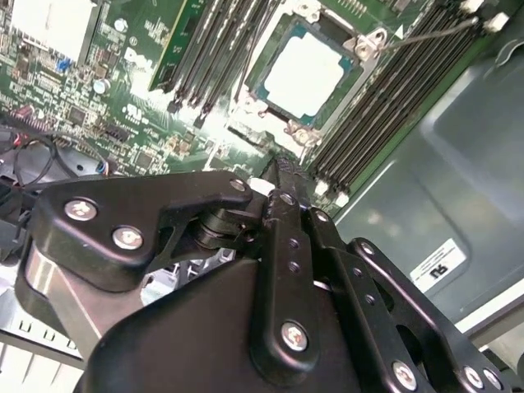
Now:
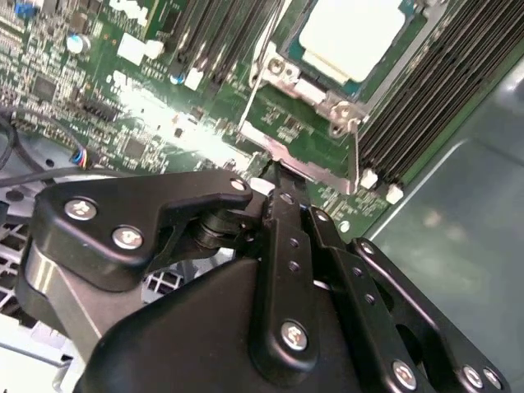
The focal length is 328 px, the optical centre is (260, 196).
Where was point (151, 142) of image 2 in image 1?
[156, 155]
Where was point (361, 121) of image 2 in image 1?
[316, 143]
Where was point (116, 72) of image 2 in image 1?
[129, 105]
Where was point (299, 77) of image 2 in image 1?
[266, 110]
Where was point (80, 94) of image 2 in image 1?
[103, 120]
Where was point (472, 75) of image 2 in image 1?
[401, 110]
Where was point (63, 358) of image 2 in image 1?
hidden
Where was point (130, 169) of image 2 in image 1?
[140, 175]
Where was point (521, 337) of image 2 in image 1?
hidden
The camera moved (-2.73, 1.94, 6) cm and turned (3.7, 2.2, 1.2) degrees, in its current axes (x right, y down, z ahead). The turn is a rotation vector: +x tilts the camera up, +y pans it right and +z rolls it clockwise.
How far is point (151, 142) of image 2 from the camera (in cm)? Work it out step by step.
Same point in image 1: (156, 155)
Lens distortion: small
Without the rotation = (156, 155) rotated by (-3.7, -2.2, -1.2) degrees = (142, 178)
Shift in y = 178 - 142 = 36 px
Pixels from centre = 178 - 196 = -18 px
Depth = (focal length × move down - pixels from centre × move ahead) / shift = (328 × 1.94 - (-18) × 6) / 36 = (636.32 - (-108)) / 36 = 744.32 / 36 = 20.7 cm
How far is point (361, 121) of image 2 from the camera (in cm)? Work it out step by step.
Same point in image 1: (316, 143)
Lens distortion: small
Without the rotation = (316, 143) rotated by (-3.7, -2.2, -1.2) degrees = (302, 164)
Shift in x = 302 - 361 = -59 px
Pixels from centre = 302 - 260 = 42 px
Depth = (focal length × move right - pixels from centre × move ahead) / shift = (328 × (-2.73) - 42 × 6) / (-59) = (-895.44 - 252) / (-59) = -1147.44 / (-59) = 19.4 cm
